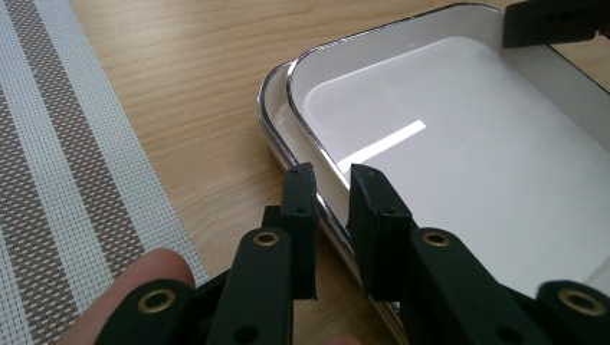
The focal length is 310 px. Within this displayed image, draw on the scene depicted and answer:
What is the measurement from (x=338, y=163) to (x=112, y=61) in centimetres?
11.8

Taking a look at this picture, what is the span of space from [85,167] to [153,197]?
2.8 centimetres

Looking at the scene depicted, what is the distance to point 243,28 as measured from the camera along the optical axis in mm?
186

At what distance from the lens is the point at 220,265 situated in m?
0.112

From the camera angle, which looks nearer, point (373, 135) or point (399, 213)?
point (399, 213)

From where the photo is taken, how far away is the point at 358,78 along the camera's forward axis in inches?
7.11

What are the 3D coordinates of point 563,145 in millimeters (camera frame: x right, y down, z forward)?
(145, -15, 174)

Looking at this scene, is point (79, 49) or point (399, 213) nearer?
point (399, 213)

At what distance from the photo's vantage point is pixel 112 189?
0.116m

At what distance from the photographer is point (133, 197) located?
11.6 cm

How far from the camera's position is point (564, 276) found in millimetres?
126

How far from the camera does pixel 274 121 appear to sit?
0.137 metres

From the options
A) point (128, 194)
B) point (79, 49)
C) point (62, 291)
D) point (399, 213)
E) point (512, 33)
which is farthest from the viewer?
point (512, 33)

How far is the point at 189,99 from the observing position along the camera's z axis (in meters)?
0.147

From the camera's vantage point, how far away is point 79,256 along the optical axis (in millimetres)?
101

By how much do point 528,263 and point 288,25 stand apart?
7.16 inches

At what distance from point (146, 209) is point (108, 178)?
0.76 inches

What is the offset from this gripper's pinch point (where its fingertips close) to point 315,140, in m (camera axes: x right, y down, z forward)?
(-0.005, -0.020, 0.008)

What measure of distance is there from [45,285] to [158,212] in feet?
0.126

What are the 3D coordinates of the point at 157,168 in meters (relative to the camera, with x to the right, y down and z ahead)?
(-0.059, -0.002, 0.125)

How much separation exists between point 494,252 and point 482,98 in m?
0.099

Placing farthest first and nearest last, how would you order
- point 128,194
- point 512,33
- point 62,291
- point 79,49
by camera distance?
point 512,33
point 79,49
point 128,194
point 62,291

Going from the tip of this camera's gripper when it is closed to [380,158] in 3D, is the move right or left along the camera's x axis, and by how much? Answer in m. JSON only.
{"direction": "right", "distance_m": 0.027}

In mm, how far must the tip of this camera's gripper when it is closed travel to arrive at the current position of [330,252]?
22

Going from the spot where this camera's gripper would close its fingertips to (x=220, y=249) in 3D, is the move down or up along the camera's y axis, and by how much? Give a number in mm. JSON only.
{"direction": "down", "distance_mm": 21}

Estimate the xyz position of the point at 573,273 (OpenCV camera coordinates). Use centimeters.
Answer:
(11.0, 4.2, 12.8)
